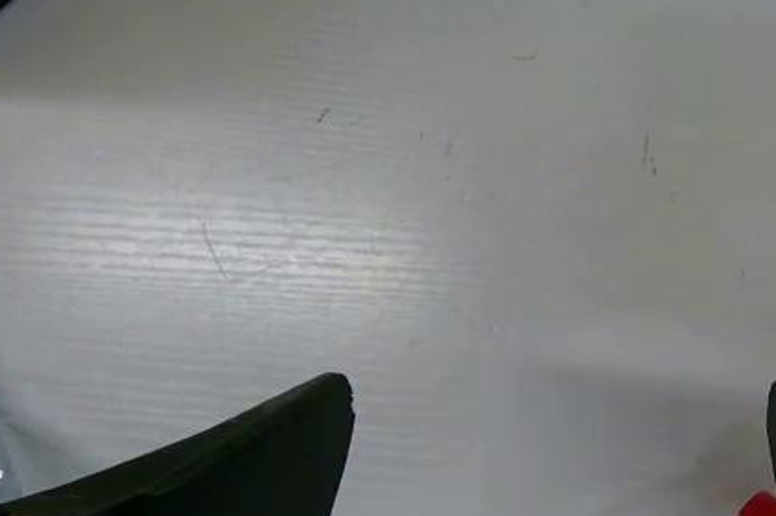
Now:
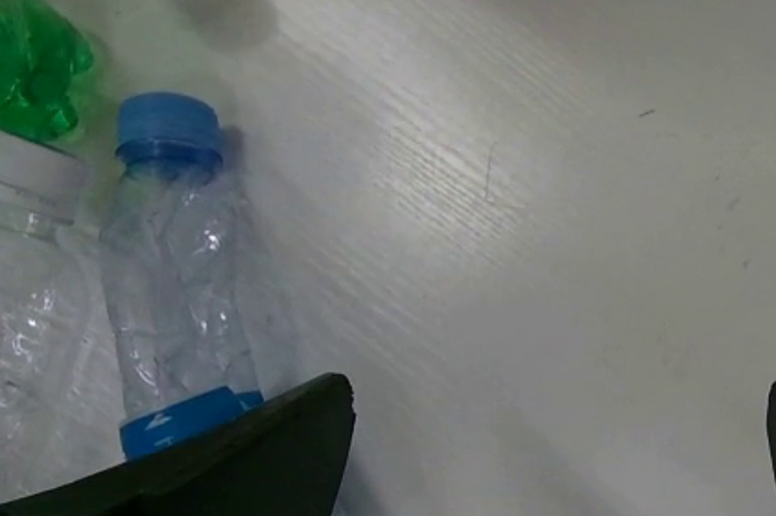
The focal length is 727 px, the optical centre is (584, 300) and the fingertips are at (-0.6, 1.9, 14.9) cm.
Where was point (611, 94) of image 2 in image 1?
[280, 118]
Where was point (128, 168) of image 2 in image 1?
out of view
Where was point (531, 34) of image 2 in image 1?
[175, 106]
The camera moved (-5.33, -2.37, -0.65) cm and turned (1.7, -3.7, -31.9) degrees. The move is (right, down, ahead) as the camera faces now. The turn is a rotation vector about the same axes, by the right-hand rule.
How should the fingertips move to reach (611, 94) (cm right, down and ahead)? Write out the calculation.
Same point in image 1: (280, 118)
Lens distortion: small
With the camera's turn undone = (280, 118) rotated by (-1.7, 3.7, 31.9) degrees = (465, 26)
Disparity in x = 465 − 611 = -146 px
Pixels from centre = 465 − 584 = -119 px
Depth = (focal length × move right − pixels from centre × move ahead) ÷ disparity = (727 × (-5.33) − (-119) × (-0.65)) ÷ (-146) = (-3874.91 − 77.35) ÷ (-146) = -3952.26 ÷ (-146) = 27.1 cm
Right of the camera = (x − centre x) × depth ÷ focal length = (611 − 584) × 27.1 ÷ 727 = 1.0 cm
Down from the camera = (y − centre y) × depth ÷ focal length = (94 − 300) × 27.1 ÷ 727 = -7.7 cm
Offset = (right, down, depth) − fingertips = (1.0, -7.7, 27.1) − (-0.6, 1.9, 14.9) = (1.6, -9.6, 12.2) cm
Between the fingers? no
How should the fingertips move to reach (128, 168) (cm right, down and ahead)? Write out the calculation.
Same point in image 1: out of view, so can't triangulate
Depth ≈ 24.8 cm
Right of the camera ≈ -15.8 cm
Down from the camera ≈ -4.6 cm
Offset = (right, down, depth) − fingertips = (-15.8, -4.6, 24.8) − (-0.6, 1.9, 14.9) = (-15.2, -6.5, 9.9) cm
Between the fingers? no
